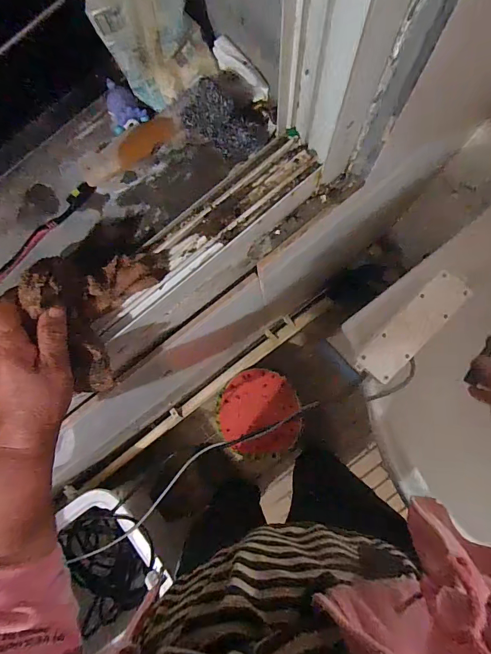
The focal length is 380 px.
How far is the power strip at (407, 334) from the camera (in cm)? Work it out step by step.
Endpoints: (460, 278), (368, 374)
True size ~ 18.2 cm
Apparent size = sqrt((460 - 368)**2 + (374 - 278)**2) = 133 px
Distance = focal length * true size / apparent size = 380 * 18.2 / 133 = 52.0 cm
